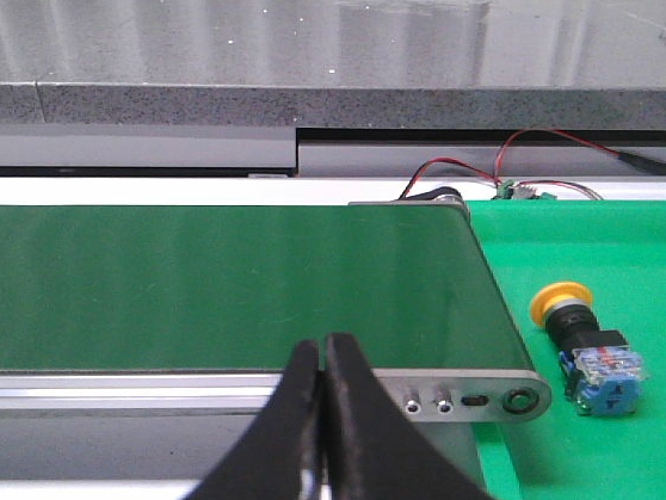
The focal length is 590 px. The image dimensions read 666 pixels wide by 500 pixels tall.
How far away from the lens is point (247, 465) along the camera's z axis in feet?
0.24

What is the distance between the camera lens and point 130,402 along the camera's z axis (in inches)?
10.38

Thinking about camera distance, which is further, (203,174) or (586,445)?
(203,174)

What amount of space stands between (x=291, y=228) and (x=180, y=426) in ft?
0.45

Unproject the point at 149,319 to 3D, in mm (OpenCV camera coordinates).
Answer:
(-90, 34, 289)

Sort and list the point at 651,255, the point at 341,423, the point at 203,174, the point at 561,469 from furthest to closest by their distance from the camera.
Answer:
the point at 203,174, the point at 651,255, the point at 561,469, the point at 341,423

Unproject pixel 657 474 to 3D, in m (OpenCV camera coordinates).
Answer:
(0.159, 0.110, 0.300)

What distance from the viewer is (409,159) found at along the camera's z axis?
22.71 inches

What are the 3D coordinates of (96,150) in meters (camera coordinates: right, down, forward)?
(-0.227, -0.095, 0.558)

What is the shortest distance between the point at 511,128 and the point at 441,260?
258mm

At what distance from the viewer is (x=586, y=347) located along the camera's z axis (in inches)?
13.07

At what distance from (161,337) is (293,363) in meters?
0.19

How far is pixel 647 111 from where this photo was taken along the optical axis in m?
0.54

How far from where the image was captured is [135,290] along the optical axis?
1.009 feet

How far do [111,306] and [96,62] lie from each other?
0.36m

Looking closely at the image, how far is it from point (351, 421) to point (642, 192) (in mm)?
561

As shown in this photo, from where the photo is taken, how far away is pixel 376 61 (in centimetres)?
58.8

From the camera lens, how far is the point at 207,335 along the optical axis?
0.28 meters

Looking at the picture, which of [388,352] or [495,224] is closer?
[388,352]

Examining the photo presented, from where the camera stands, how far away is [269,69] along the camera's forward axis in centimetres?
55.6

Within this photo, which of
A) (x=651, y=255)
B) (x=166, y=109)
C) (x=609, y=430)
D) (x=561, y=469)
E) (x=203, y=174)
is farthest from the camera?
(x=203, y=174)

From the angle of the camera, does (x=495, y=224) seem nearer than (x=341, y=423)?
No

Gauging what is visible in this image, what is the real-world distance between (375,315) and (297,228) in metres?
0.09
